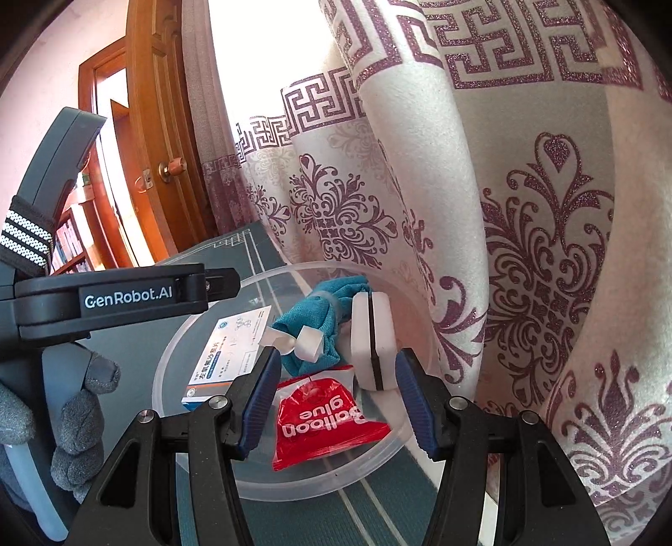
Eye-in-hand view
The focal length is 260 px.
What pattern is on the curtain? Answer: The curtain has purple floral scrollwork and bands of Greek key design.
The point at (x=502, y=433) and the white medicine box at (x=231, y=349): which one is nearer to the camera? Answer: The point at (x=502, y=433).
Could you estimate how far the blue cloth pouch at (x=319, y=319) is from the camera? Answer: 17.6 centimetres.
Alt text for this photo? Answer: A gripper reaches toward a container of small household items beside a patterned curtain.
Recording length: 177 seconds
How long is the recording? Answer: The recording is 177 seconds long.
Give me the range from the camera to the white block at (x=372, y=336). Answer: 15.4 centimetres.
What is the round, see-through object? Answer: It is a clear plastic bowl holding several small items.
